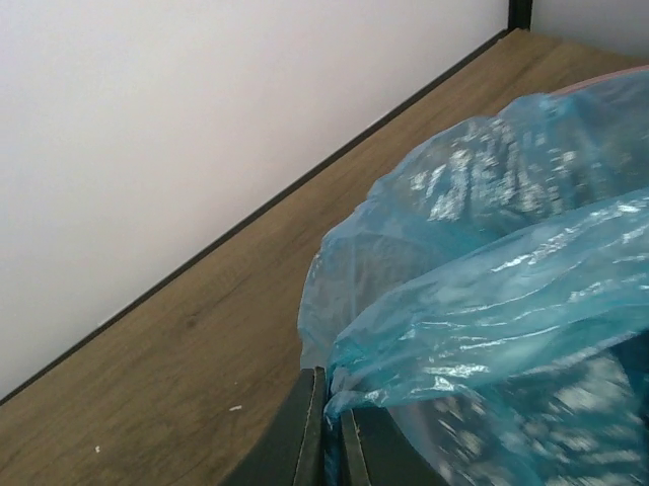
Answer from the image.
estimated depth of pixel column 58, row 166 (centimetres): 45.6
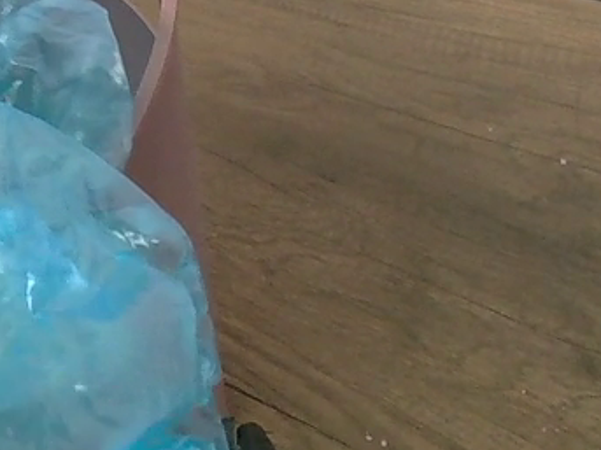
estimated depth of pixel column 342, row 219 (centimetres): 44.6
